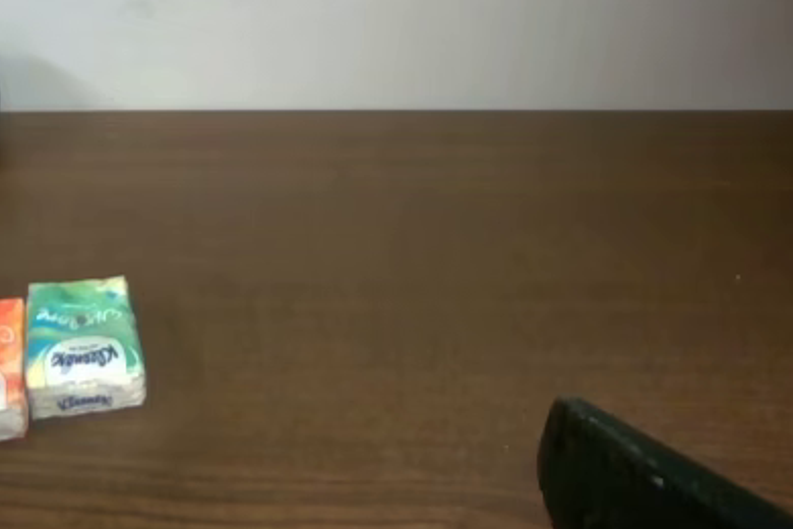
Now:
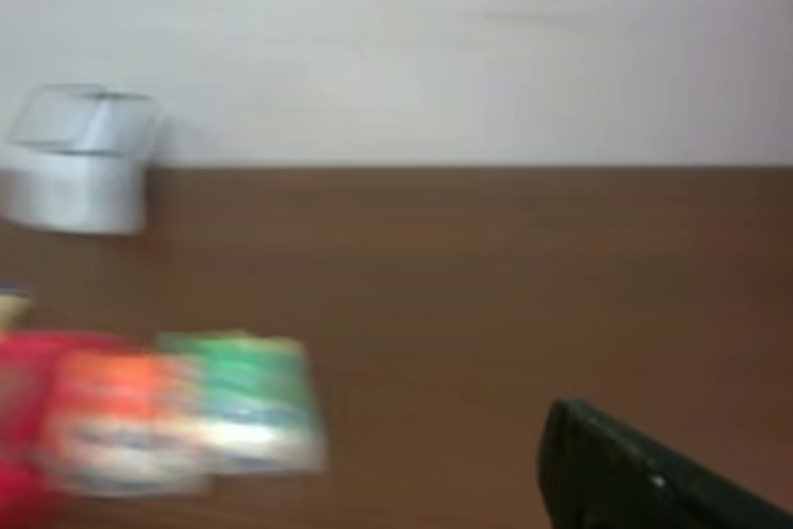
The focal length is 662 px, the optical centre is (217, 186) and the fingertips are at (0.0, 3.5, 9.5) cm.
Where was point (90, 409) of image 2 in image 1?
out of view
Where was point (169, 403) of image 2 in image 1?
out of view
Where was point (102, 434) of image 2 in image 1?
out of view
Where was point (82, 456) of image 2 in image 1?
out of view
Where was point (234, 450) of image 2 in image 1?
[61, 392]
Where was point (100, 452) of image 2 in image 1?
out of view
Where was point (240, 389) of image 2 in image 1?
[70, 329]
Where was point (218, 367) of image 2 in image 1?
[50, 308]
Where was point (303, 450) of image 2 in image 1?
[131, 386]
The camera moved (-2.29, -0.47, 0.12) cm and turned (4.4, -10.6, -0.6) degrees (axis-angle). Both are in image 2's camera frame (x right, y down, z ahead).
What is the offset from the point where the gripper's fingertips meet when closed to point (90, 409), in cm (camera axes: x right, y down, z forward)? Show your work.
Match in image 1: out of view, so can't triangulate
Depth ≈ 32.2 cm
Right of the camera = (x - centre x) · depth / focal length = (90 - 217) · 32.2 / 662 = -6.2 cm
Down from the camera = (y - centre y) · depth / focal length = (409 - 186) · 32.2 / 662 = 10.8 cm
Offset = (right, down, depth) - fingertips = (-6.2, 10.8, 32.2) - (0.0, 3.5, 9.5) = (-6.2, 7.3, 22.7) cm
Between the fingers? no
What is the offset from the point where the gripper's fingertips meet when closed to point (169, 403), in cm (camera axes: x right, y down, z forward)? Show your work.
Match in image 1: out of view, so can't triangulate
Depth ≈ 32.4 cm
Right of the camera = (x - centre x) · depth / focal length = (169 - 217) · 32.4 / 662 = -2.3 cm
Down from the camera = (y - centre y) · depth / focal length = (403 - 186) · 32.4 / 662 = 10.6 cm
Offset = (right, down, depth) - fingertips = (-2.3, 10.6, 32.4) - (0.0, 3.5, 9.5) = (-2.3, 7.1, 22.9) cm
Between the fingers? no
